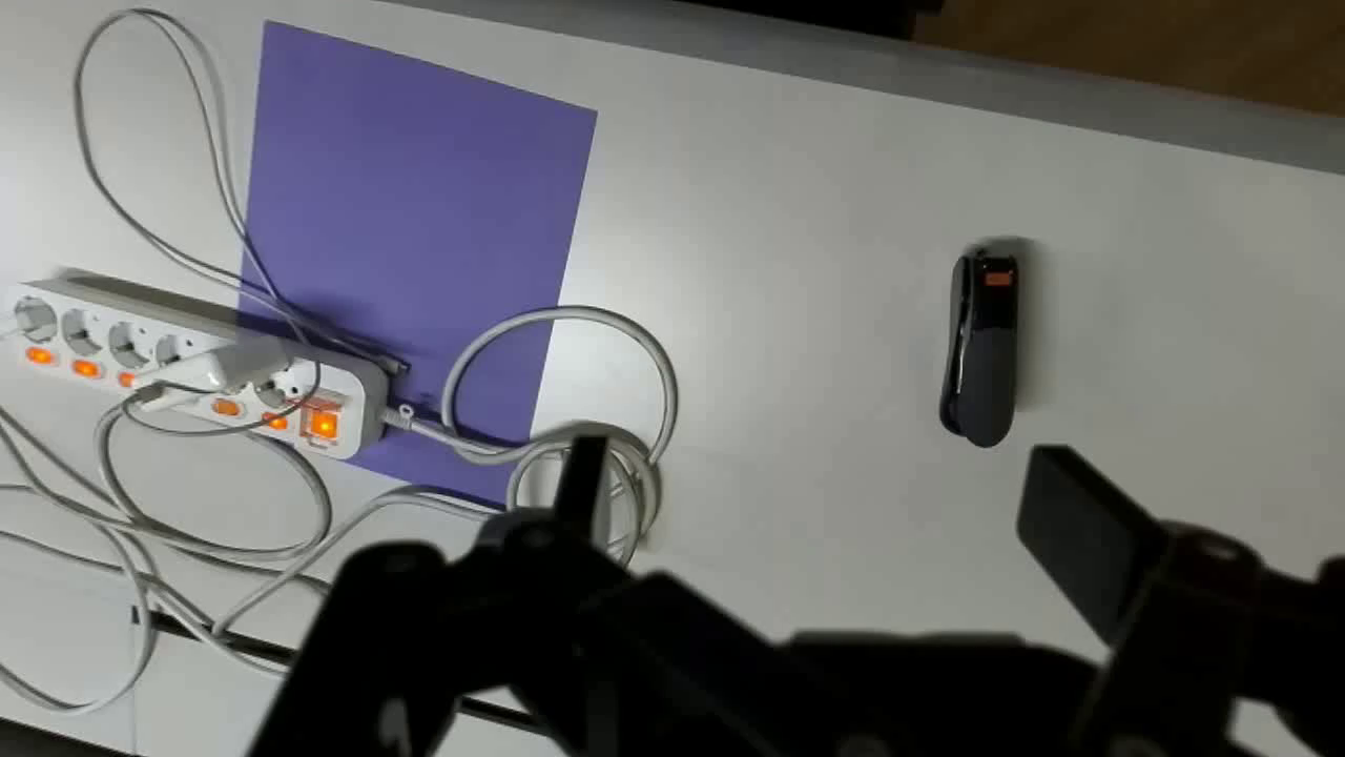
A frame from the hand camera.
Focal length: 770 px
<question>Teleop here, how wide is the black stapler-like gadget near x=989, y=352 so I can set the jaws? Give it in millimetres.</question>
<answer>43 mm</answer>
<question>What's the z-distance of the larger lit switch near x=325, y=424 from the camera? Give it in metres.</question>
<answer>0.604 m</answer>
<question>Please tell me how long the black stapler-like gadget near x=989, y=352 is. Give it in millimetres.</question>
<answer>128 mm</answer>
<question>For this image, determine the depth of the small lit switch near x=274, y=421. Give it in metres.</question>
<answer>0.612 m</answer>
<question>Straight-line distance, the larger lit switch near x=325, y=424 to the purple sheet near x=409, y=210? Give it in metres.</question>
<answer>0.179 m</answer>
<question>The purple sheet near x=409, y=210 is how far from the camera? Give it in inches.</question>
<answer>23.2 in</answer>
